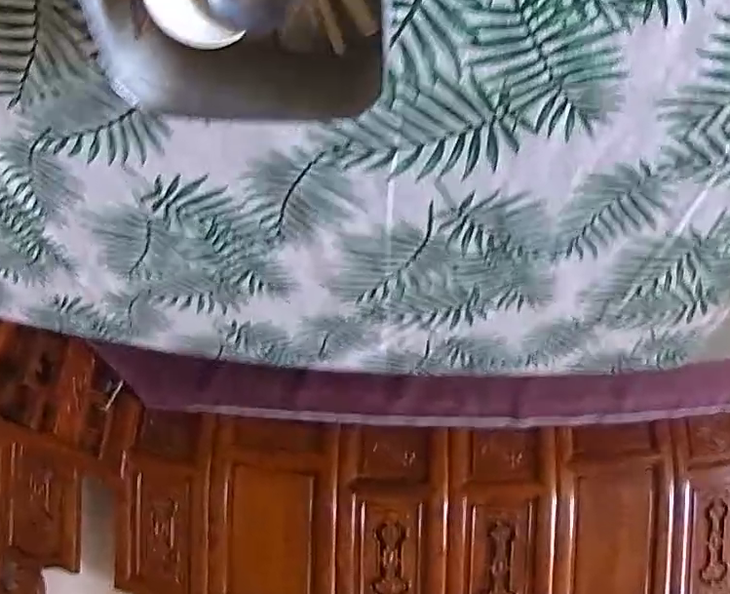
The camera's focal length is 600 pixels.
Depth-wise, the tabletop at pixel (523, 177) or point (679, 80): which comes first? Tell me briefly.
The closer one is point (679, 80).
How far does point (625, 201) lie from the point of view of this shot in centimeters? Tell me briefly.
36 centimeters or so.
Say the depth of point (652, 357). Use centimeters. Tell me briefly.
59 centimeters.
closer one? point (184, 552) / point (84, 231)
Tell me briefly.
The closer one is point (84, 231).
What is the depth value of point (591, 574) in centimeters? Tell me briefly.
Around 114 centimeters.
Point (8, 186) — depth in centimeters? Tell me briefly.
Depth: 41 centimeters.
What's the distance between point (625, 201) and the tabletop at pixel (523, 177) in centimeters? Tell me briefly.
~8 centimeters
